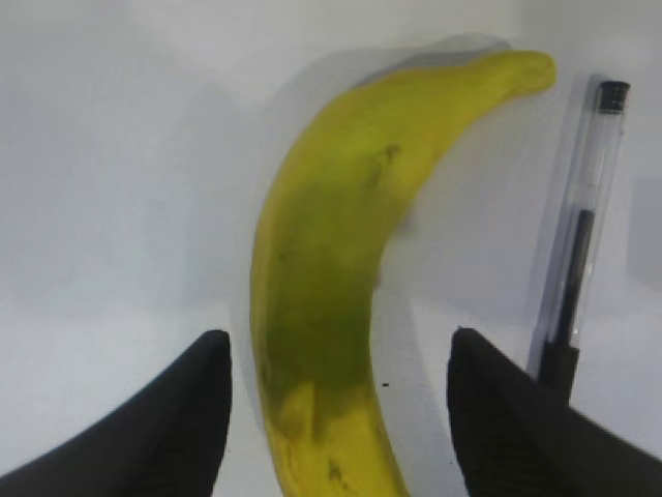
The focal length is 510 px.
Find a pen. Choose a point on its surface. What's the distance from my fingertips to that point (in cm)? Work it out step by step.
Where the fingertips would meet: at (340, 366), depth ≈ 12.0 cm
Pen: at (590, 185), depth ≈ 16.2 cm
Ahead = object depth - fingertip depth = 16.2 - 12.0 = 4.2 cm
Right of the fingertips ≈ 8.0 cm
Down from the fingertips ≈ -4.6 cm
Total distance = √(ahead² + right² + down²) = √(4.2² + 8.0² + (-4.6)²) = 10.1 cm
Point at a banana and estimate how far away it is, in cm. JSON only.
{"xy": [350, 176], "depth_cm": 12.3}
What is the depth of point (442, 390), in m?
0.17
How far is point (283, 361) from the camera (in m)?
0.12
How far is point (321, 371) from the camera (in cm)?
12.4
